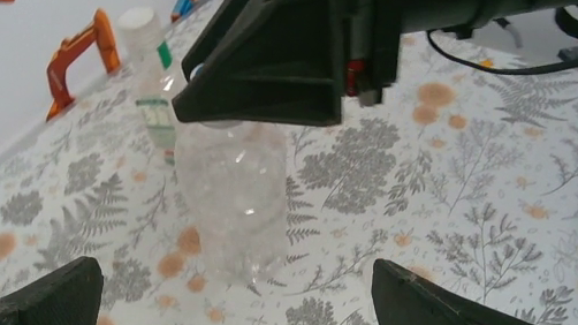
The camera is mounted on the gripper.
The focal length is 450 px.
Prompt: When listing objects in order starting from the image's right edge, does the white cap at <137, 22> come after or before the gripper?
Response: after

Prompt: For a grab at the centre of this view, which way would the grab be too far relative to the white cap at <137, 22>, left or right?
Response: right

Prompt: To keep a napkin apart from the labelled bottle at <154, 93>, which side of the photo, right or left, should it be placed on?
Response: right

